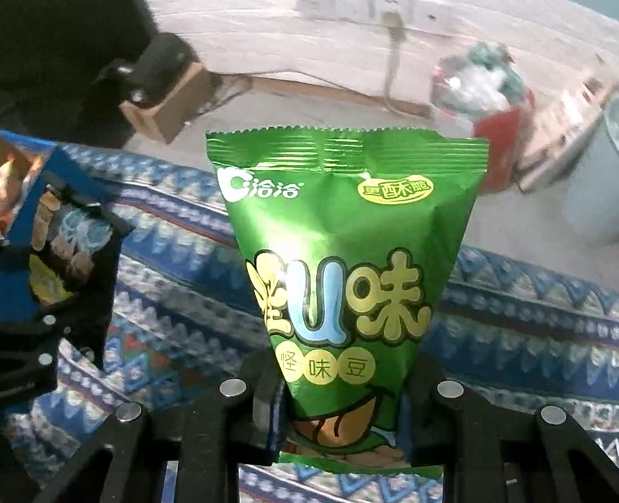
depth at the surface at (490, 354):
0.246 m
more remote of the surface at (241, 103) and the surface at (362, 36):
the surface at (241, 103)
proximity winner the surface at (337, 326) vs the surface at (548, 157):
the surface at (337, 326)
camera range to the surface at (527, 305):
0.243 m
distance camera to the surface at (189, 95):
0.889 m
